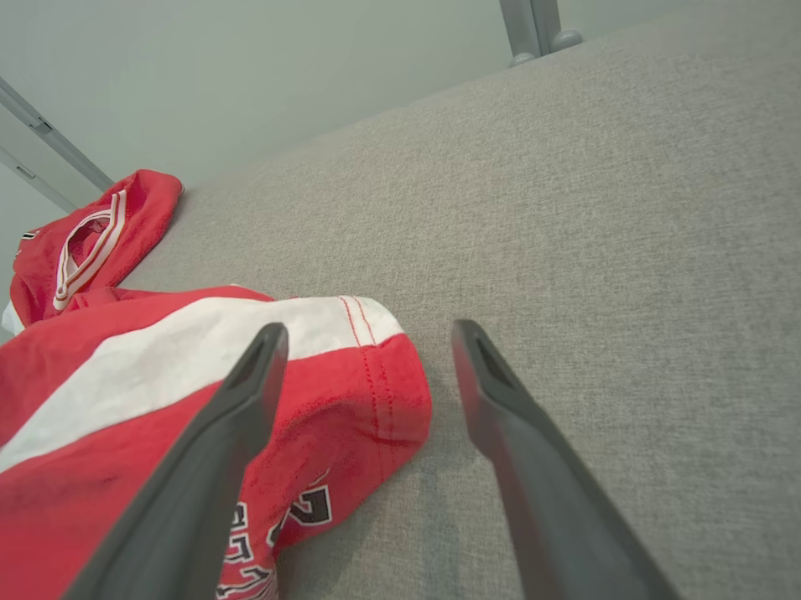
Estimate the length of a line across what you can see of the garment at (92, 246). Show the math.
Actual span: about 19.6 cm
Endpoints: (10, 292), (176, 200)
Apparent span = sqrt((176 - 10)^2 + (292 - 200)^2) = 190 px
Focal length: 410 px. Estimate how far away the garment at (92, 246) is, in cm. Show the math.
Depth = focal length * actual span / apparent span = 410 * 19.6 / 190 = 42.3 cm
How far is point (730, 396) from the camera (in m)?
0.124
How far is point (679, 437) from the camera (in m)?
0.125
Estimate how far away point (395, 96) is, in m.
0.644
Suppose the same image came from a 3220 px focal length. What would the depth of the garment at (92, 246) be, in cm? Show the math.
Depth = focal length * actual span / apparent span = 3220 * 19.6 / 190 = 332.2 cm
